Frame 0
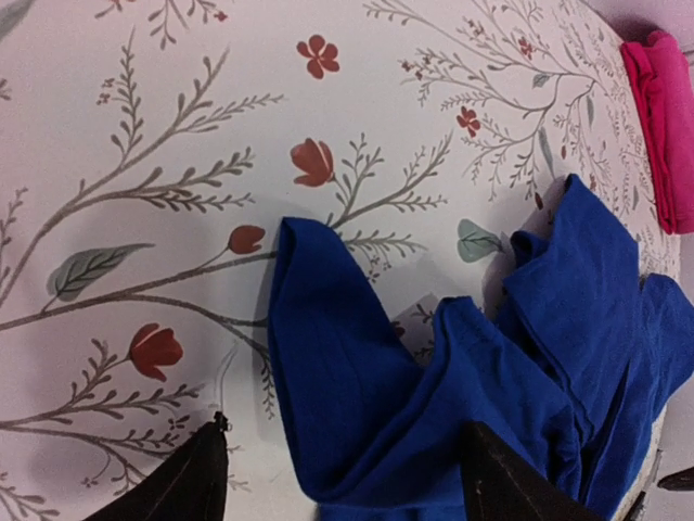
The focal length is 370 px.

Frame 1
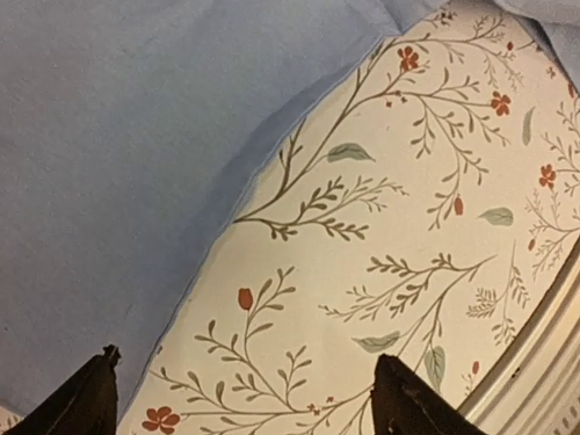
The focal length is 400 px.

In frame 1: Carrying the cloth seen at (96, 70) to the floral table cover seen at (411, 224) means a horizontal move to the right in the frame.
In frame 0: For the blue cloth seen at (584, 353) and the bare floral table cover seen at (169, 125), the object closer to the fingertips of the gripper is the bare floral table cover.
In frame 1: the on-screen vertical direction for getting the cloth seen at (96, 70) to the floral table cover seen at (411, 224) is down
